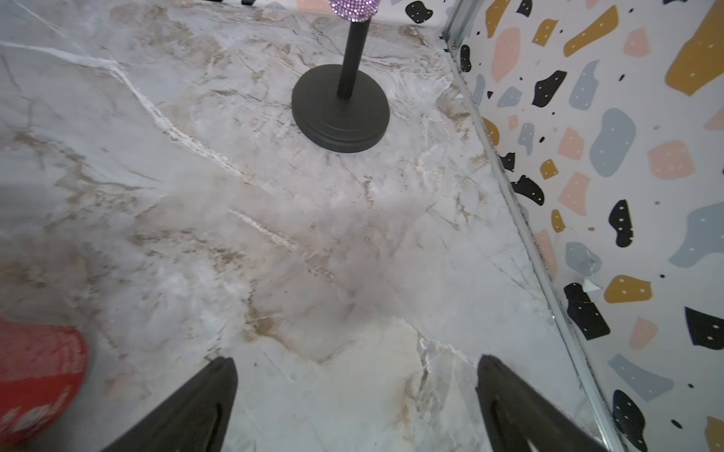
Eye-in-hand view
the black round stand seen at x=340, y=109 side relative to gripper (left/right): left
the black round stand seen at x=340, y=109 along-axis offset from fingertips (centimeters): 23
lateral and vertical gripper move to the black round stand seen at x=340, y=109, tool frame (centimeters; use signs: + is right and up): -2, 7
